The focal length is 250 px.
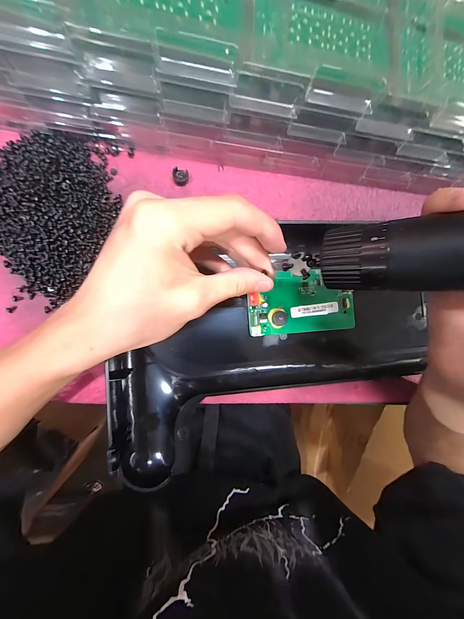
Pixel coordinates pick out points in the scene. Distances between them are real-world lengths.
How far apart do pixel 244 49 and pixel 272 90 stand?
0.033 meters

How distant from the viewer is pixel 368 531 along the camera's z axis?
258mm

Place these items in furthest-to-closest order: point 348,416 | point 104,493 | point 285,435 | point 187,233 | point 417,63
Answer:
point 348,416
point 285,435
point 104,493
point 417,63
point 187,233

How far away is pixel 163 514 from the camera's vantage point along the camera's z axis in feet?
0.920

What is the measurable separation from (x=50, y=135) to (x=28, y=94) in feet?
0.106

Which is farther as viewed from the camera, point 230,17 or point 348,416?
point 348,416

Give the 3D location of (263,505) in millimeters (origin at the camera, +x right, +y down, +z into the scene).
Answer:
(40, 249, 315)

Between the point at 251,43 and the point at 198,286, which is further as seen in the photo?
the point at 251,43

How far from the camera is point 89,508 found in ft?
0.826

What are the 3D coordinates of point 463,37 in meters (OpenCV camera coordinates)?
(0.192, -0.225, 0.205)

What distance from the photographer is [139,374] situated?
21.2 centimetres

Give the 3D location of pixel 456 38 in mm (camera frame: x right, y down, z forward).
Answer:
(185, -223, 203)

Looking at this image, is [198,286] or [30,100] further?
[30,100]

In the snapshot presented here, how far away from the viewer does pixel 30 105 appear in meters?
0.187

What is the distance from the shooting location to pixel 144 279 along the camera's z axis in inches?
4.79

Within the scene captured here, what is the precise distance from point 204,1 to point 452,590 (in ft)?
1.539

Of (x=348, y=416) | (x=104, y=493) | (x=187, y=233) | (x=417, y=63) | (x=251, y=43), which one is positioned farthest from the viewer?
(x=348, y=416)

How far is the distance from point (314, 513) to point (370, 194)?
0.388 m

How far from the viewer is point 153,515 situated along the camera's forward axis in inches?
10.64

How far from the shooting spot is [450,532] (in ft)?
0.674

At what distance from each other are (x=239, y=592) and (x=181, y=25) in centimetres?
41.4

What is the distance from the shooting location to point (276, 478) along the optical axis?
358mm
